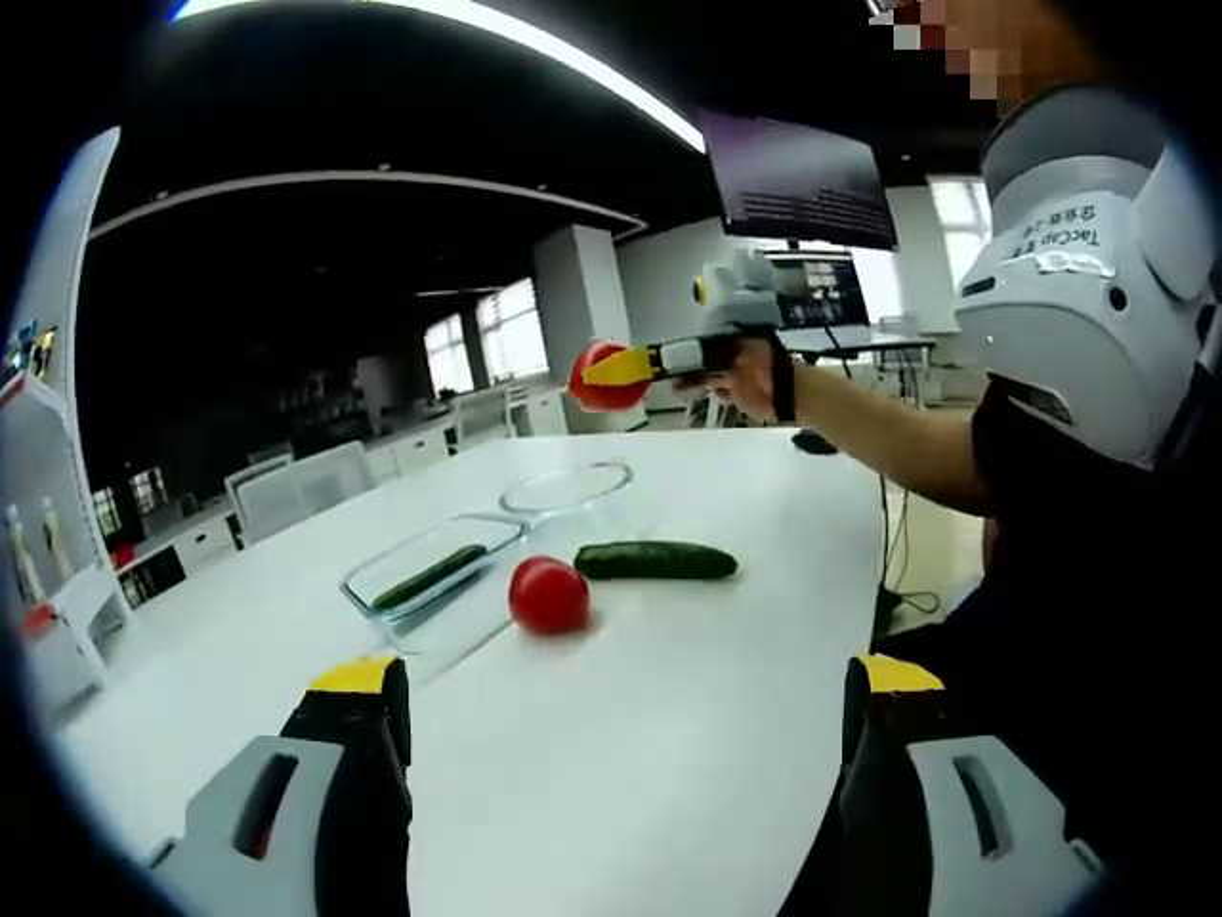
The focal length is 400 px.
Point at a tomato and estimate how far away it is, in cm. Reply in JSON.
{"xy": [548, 593], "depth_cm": 29.6}
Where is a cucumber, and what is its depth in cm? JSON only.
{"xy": [625, 558], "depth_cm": 36.8}
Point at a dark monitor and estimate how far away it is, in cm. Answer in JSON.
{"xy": [791, 180], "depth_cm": 71.7}
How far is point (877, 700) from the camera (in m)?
0.07
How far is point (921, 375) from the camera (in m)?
3.12
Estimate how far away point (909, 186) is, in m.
2.68
